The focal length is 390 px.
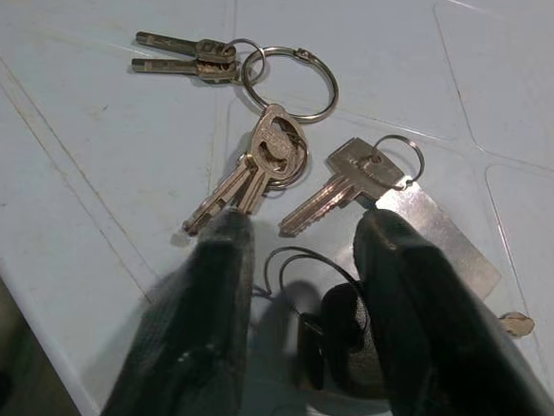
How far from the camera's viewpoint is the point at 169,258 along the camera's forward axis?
0.379ft

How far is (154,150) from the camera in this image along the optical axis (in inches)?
5.21

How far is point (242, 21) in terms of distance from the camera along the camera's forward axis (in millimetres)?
173

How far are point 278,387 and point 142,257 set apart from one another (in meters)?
0.053

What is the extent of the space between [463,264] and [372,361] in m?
0.056

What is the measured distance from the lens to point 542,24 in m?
0.241

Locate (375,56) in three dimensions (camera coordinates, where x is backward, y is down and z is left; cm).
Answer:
(-18.4, -7.2, -4.7)

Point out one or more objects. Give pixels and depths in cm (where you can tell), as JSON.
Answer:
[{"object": "flat silvery tag", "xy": [440, 235], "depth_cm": 13.9}, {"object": "single key", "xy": [336, 187], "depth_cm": 13.9}, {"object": "small dark fob", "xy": [336, 340], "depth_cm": 10.7}, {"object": "large split ring", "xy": [290, 69]}]

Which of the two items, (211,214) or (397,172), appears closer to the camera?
(211,214)

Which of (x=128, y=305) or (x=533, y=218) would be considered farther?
(x=533, y=218)

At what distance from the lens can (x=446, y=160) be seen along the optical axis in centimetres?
16.2

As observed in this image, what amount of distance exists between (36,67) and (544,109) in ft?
0.758

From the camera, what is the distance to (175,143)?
136 millimetres

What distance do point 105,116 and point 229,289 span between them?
9.6 centimetres

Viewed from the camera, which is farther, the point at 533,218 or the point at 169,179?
the point at 533,218

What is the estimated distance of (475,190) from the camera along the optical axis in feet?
0.518

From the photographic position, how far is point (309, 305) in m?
0.120

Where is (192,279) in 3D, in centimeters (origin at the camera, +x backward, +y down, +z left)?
(-6.8, 1.3, 1.5)
